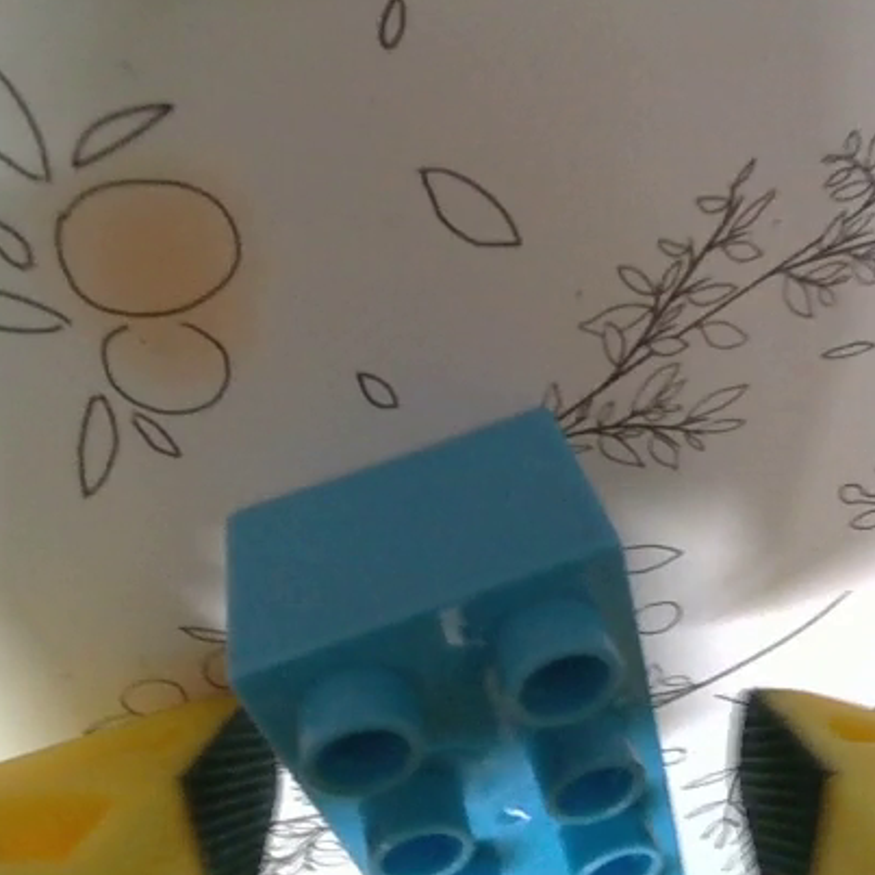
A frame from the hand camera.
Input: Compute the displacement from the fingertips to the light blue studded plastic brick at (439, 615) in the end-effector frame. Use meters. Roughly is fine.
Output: left by 0.01 m, up by 0.03 m, back by 0.02 m
